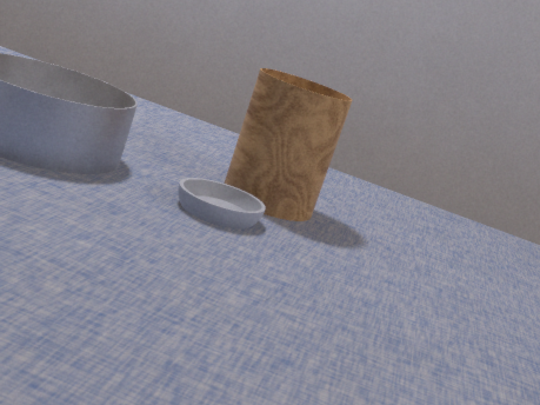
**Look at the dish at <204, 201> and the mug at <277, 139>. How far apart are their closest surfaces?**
1 centimetre.

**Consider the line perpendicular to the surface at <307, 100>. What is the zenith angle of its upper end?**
90 deg.

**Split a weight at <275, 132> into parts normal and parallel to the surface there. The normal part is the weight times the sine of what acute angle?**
0 deg.

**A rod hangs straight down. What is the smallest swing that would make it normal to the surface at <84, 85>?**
89 deg.

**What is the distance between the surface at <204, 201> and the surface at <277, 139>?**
9 centimetres.

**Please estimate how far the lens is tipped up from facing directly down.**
75 deg.

